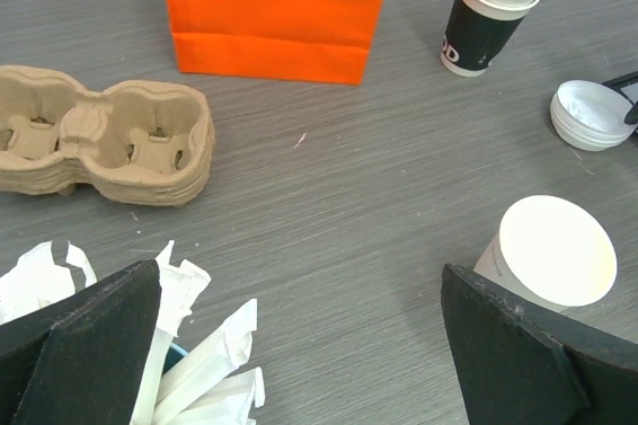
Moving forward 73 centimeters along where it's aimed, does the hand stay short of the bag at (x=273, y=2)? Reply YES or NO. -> NO.
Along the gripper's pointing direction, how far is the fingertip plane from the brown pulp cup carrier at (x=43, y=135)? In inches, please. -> 10.2 inches.
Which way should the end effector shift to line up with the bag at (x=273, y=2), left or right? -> Left.
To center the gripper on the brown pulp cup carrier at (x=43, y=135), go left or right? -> Left.
